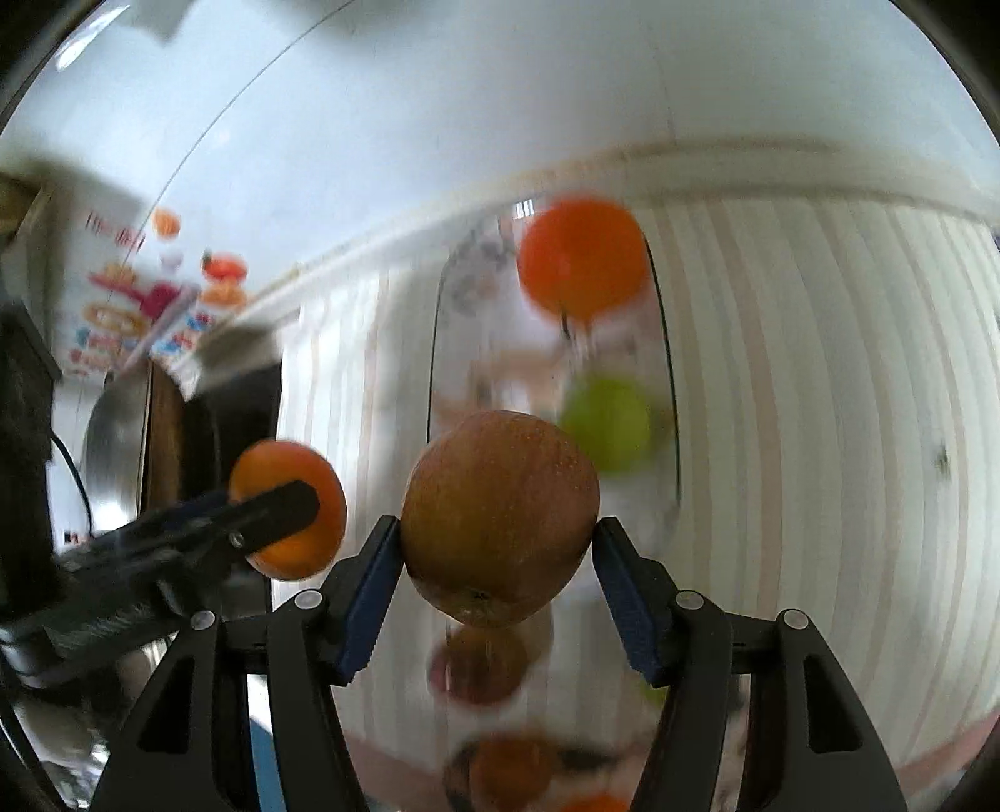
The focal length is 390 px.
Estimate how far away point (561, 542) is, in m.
0.098
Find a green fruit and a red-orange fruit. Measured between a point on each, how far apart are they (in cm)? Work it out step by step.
Green fruit: pixel (610, 425), depth ≈ 18.0 cm
Red-orange fruit: pixel (582, 260), depth ≈ 18.5 cm
Difference in the image plane ≈ 8.7 cm
Depth difference = 18.5 - 18.0 = 0.5 cm
Total distance = √(difference in the image plane² + depth difference²) = √(8.7² + 0.5²) = 8.7 cm
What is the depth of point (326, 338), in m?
0.370
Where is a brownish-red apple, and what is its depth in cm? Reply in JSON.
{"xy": [500, 519], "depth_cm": 9.6}
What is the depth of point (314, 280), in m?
0.353
